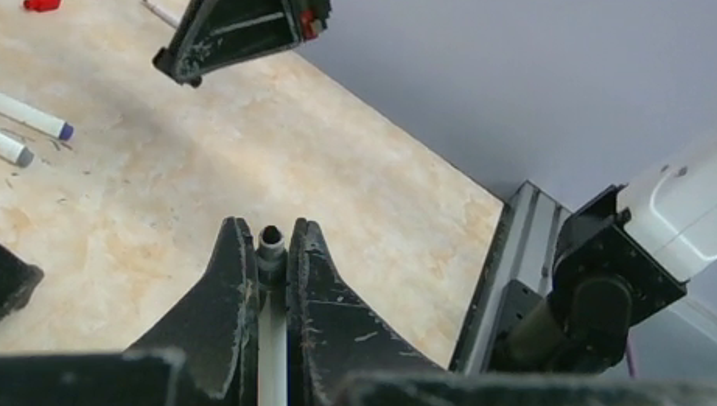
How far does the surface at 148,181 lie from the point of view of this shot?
47 centimetres
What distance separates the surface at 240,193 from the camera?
51 centimetres
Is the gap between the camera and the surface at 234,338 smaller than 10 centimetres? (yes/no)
Yes
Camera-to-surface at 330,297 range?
10 centimetres
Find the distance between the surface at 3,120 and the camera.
43 centimetres
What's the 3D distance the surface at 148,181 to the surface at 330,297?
40 centimetres
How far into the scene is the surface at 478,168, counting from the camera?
82 centimetres
